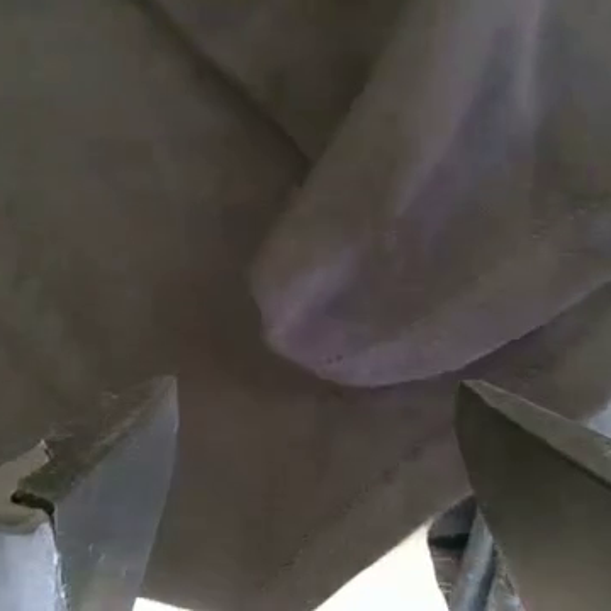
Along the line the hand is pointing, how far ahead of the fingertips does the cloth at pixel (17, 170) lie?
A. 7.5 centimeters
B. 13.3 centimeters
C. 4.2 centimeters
C.
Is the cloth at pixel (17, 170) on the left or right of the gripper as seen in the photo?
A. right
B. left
B.
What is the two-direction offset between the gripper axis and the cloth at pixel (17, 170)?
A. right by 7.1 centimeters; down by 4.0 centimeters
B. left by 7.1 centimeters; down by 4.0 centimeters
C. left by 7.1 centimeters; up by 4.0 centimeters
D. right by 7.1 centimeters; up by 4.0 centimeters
C.
